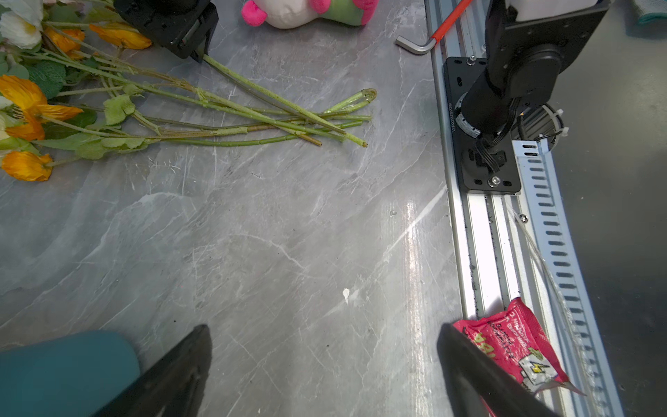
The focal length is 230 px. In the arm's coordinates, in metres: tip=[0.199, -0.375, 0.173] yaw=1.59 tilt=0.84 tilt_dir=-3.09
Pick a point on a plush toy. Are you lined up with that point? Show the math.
Plush toy: at (283, 13)
Spot straight below the gripper: (327, 315)
Error right in the picture: about -0.055 m
Error up in the picture: about 0.365 m
Picture right, in the arm's axes = (cos(yaw), sin(yaw)) = (cos(1.59), sin(1.59)) = (-0.019, 1.000)
Picture up, in the arm's axes = (-sin(yaw), cos(yaw)) = (-1.000, -0.019)
Move = error right * picture right + error up * picture up = -0.055 * (-0.019, 1.000) + 0.365 * (-1.000, -0.019) = (-0.364, -0.062) m
Goal = tip + move = (0.199, -0.375) + (-0.364, -0.062) = (-0.165, -0.437) m
Distance to move = sqrt((-0.364)^2 + (-0.062)^2) = 0.369 m
Lined up (within 0.02 m)? 0.369 >= 0.02, so no
